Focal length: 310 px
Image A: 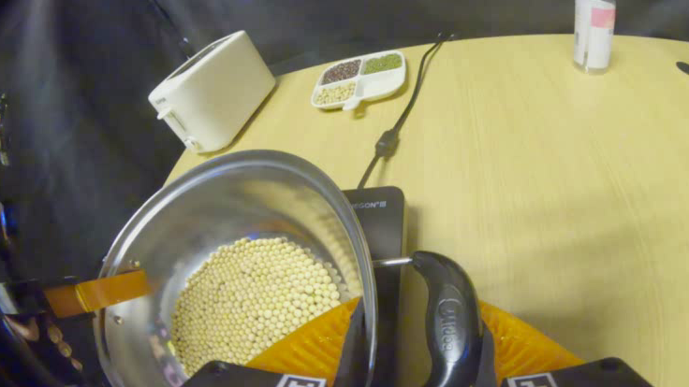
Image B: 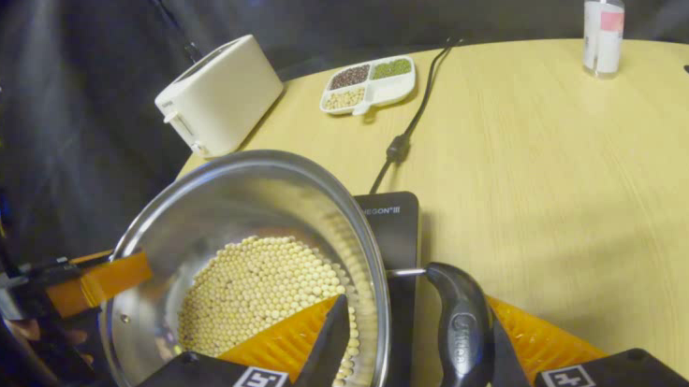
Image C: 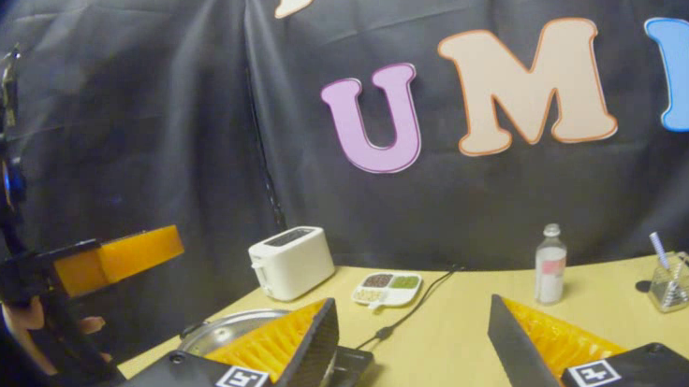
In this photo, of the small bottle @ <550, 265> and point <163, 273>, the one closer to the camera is the small bottle @ <550, 265>.
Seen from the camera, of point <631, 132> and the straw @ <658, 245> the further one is point <631, 132>.
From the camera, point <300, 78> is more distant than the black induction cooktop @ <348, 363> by forty-four centimetres.
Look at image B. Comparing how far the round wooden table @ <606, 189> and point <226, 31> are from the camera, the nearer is the round wooden table @ <606, 189>.
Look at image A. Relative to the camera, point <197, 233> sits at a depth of twenty-six centimetres.
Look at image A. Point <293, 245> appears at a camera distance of twenty-three centimetres.
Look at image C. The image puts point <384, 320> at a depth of fifty-six centimetres.
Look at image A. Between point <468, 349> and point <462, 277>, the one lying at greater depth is point <462, 277>.
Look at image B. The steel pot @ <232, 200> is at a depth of twenty-four centimetres.
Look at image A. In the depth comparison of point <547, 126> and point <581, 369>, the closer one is point <581, 369>.
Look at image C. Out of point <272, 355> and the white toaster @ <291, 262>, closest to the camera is point <272, 355>.
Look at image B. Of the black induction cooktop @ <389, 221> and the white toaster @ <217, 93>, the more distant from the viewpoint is the white toaster.
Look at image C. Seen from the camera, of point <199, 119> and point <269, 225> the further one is point <269, 225>.
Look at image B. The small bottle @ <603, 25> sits twenty-two centimetres from the camera.
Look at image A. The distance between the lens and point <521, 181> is twenty-six centimetres.
